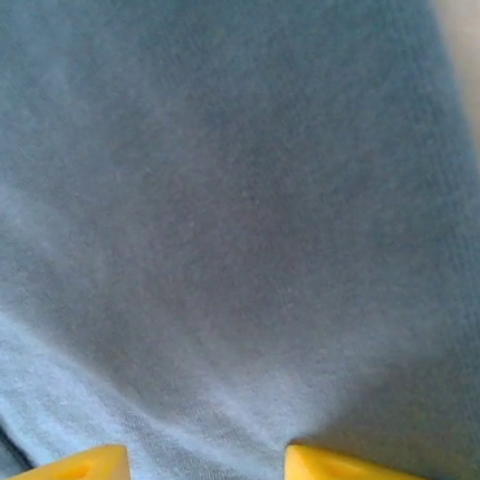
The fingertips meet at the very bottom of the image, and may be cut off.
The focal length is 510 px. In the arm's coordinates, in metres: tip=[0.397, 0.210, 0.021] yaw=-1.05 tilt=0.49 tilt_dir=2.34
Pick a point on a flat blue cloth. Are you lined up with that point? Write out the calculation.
Flat blue cloth: at (179, 199)
Going straight down, the gripper lands at: (226, 437)
Gap right in the picture ≈ -0.009 m
Gap up in the picture ≈ 0.048 m
Picture right, in the arm's axes = (cos(yaw), sin(yaw)) = (cos(-1.05), sin(-1.05)) = (0.498, -0.867)
Picture up, in the arm's axes = (-sin(yaw), cos(yaw)) = (0.867, 0.498)
Move = gap right × picture right + gap up × picture up = -0.009 × (0.498, -0.867) + 0.048 × (0.867, 0.498) = (0.037, 0.032) m
New position = tip + move = (0.397, 0.210) + (0.037, 0.032) = (0.434, 0.242) m
Distance to move = √(0.037² + 0.032²) = 0.049 m
Lined up (within 0.02 m)? 0.049 ≥ 0.02, so no
